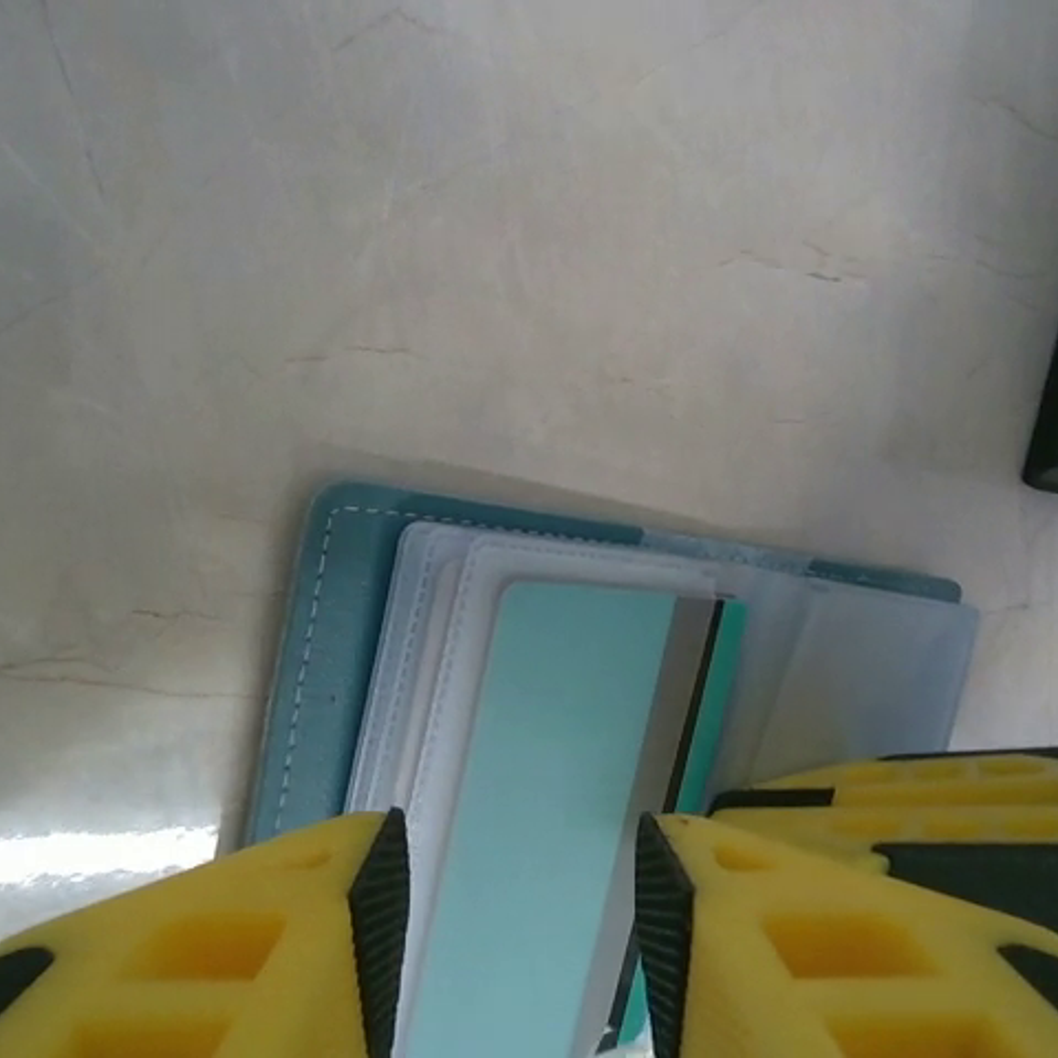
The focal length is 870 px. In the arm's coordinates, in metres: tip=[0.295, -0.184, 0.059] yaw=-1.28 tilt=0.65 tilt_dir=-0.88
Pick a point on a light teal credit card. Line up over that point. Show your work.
Light teal credit card: pixel (563, 752)
Where the gripper would land: (391, 753)
Error right in the picture ≈ 0.029 m
Error up in the picture ≈ -0.009 m
Picture right, in the arm's axes = (cos(yaw), sin(yaw)) = (cos(-1.28), sin(-1.28)) = (0.287, -0.958)
Picture up, in the arm's axes = (-sin(yaw), cos(yaw)) = (0.958, 0.287)
Move = error right × picture right + error up × picture up = 0.029 × (0.287, -0.958) + (-0.009) × (0.958, 0.287) = (0.000, -0.030) m
New position = tip + move = (0.295, -0.184) + (0.000, -0.030) = (0.295, -0.214) m
Length of the move = √(0.000² + (-0.030)²) = 0.030 m
Lined up to begin with (within 0.02 m)? 0.030 ≥ 0.02, so no
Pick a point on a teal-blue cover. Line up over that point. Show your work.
Teal-blue cover: pixel (292, 664)
Where the gripper would land: (391, 753)
Error right in the picture ≈ -0.011 m
Error up in the picture ≈ 0.013 m
Picture right, in the arm's axes = (cos(yaw), sin(yaw)) = (cos(-1.28), sin(-1.28)) = (0.287, -0.958)
Picture up, in the arm's axes = (-sin(yaw), cos(yaw)) = (0.958, 0.287)
Move = error right × picture right + error up × picture up = -0.011 × (0.287, -0.958) + 0.013 × (0.958, 0.287) = (0.009, 0.014) m
New position = tip + move = (0.295, -0.184) + (0.009, 0.014) = (0.304, -0.170) m
Length of the move = √(0.009² + 0.014²) = 0.017 m
Lined up to begin with (within 0.02 m)? 0.017 < 0.02, so yes
